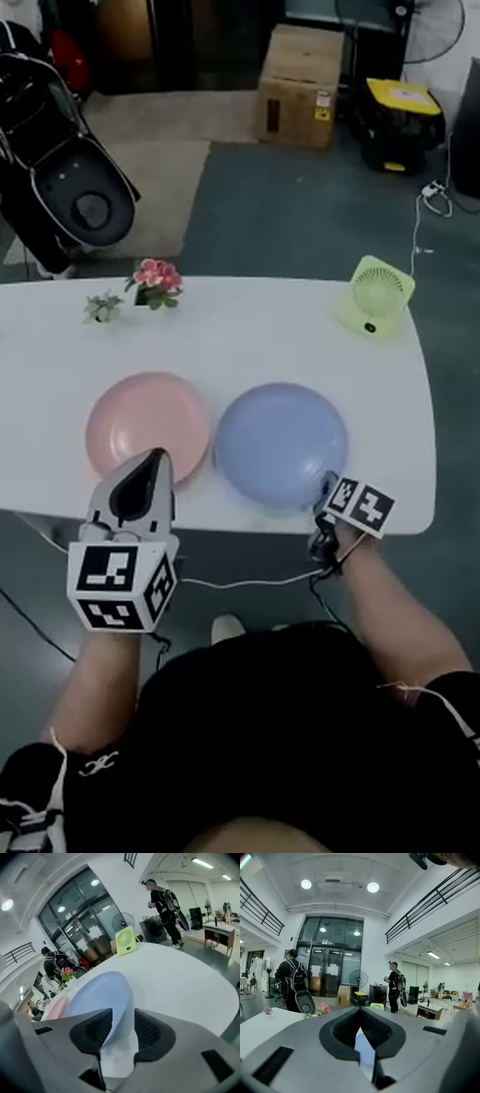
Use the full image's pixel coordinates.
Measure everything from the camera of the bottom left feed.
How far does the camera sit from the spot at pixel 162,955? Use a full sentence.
The distance from the camera to the spot at pixel 162,955 is 25cm.

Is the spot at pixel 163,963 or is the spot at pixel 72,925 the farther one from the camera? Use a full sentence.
Seen from the camera, of the spot at pixel 163,963 and the spot at pixel 72,925 the further one is the spot at pixel 72,925.

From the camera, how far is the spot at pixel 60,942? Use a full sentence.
In camera coordinates, the spot at pixel 60,942 has a depth of 332cm.

